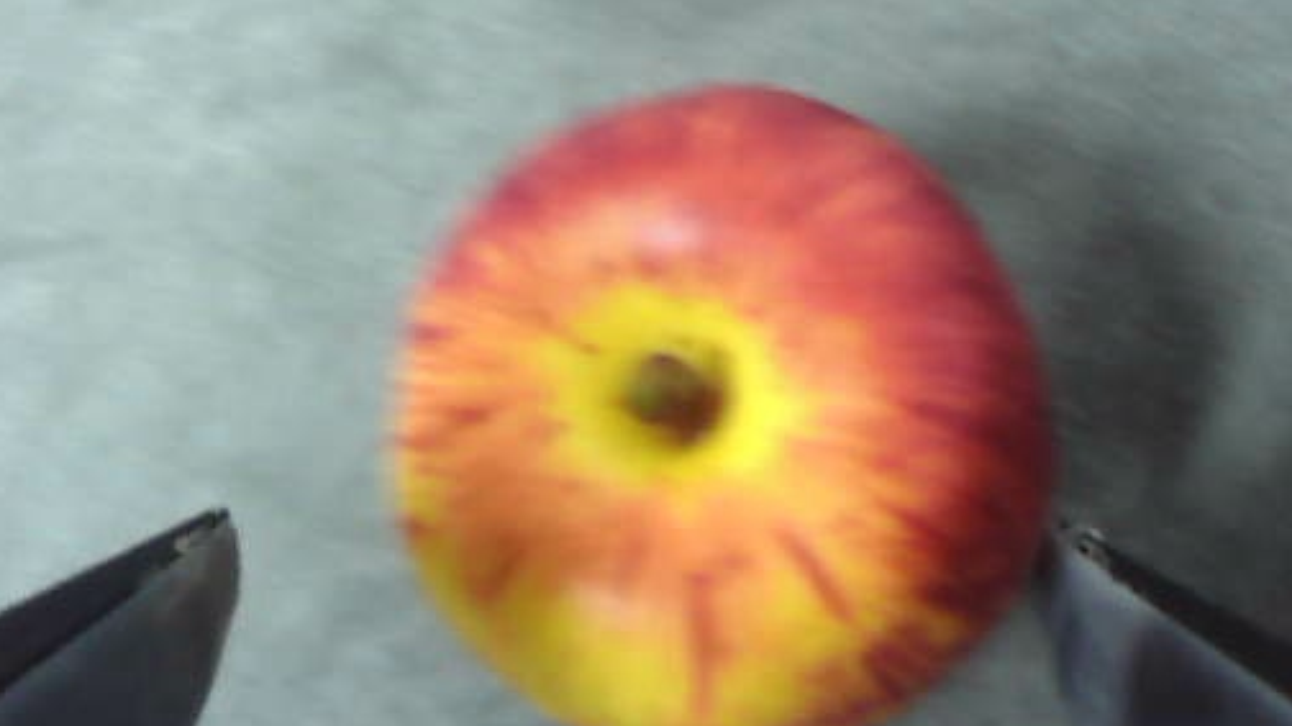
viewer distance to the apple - 10cm
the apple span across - 6cm
